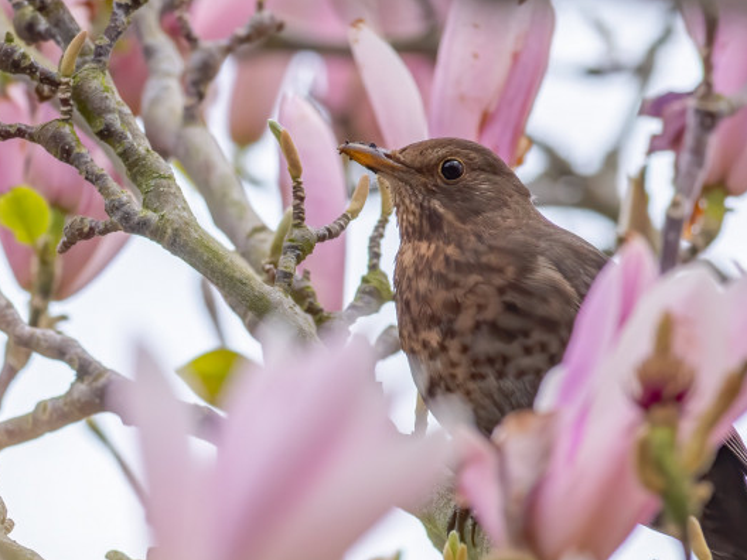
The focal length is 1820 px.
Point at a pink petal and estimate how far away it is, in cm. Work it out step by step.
Pixel: (317, 194)
Endpoints: (300, 98), (337, 307)
Apparent span = √((337 − 300)² + (307 − 98)²) = 212 px
Real span ≈ 7.5 cm
Depth = focal length × real span / apparent span = 1820 × 7.5 / 212 = 64.4 cm
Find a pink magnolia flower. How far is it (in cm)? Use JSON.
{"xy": [610, 398], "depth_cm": 42.3}
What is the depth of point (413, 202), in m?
0.83
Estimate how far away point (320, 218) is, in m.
0.65
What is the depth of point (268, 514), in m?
0.39
